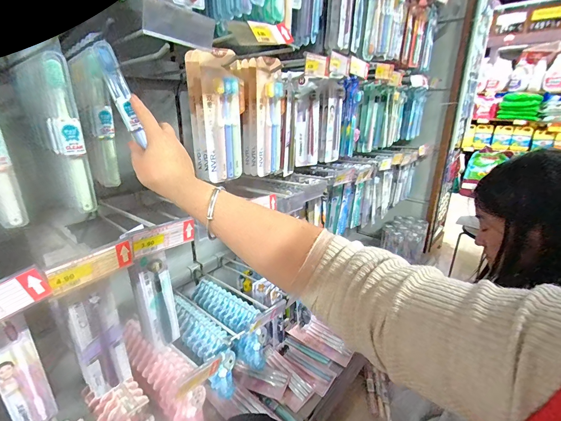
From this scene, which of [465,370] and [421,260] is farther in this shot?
[421,260]

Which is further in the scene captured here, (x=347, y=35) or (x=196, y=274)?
(x=196, y=274)

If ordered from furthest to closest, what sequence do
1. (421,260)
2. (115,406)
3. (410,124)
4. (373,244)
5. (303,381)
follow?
(373,244) > (421,260) > (410,124) > (303,381) > (115,406)

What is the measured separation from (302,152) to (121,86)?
485 mm

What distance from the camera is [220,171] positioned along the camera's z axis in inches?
23.00

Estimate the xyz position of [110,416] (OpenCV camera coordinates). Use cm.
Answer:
(-30.9, 37.4, 52.8)

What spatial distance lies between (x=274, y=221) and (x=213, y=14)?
46.2 cm

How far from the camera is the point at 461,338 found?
19.6cm

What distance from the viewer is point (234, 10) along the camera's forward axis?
51.8cm

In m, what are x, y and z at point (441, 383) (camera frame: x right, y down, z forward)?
(0.114, 0.123, 0.207)

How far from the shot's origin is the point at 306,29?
734 millimetres

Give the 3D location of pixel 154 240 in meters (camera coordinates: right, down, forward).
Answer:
(-0.185, 0.044, 0.430)

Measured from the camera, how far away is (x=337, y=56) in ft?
2.129

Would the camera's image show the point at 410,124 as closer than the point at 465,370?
No

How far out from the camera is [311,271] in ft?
0.979

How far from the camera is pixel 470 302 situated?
0.674 feet

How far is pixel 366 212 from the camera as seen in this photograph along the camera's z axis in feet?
3.798

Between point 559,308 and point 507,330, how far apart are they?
0.031m

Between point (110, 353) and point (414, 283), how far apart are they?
49.2cm

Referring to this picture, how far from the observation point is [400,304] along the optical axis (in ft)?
0.762

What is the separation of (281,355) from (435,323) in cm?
84.8

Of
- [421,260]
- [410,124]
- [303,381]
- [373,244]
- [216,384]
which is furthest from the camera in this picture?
[373,244]

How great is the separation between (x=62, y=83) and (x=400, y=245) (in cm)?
146.5
